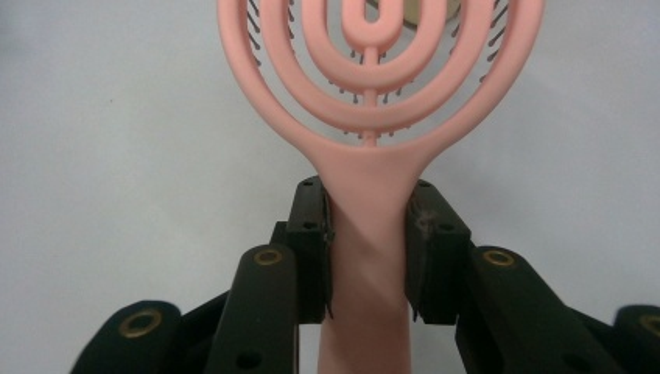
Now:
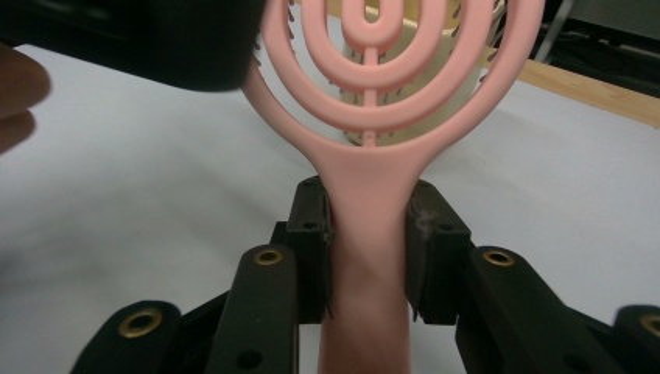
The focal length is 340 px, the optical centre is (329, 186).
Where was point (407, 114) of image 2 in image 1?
moved
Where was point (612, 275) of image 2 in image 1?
[645, 164]
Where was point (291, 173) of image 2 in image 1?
hidden
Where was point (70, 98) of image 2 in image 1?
out of view
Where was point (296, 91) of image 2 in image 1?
moved
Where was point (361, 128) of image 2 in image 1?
moved
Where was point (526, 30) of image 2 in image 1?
on the gripper
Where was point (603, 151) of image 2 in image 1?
out of view
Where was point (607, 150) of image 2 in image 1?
out of view
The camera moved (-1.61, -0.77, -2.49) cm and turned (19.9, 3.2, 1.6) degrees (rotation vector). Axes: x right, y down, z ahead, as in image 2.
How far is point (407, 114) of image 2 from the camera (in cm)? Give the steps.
Match in image 1: it moved, so can't triangulate
Estimated depth ≈ 6.8 cm
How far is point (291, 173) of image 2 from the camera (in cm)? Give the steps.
Match in image 1: hidden, so can't triangulate
Estimated depth ≈ 26.2 cm
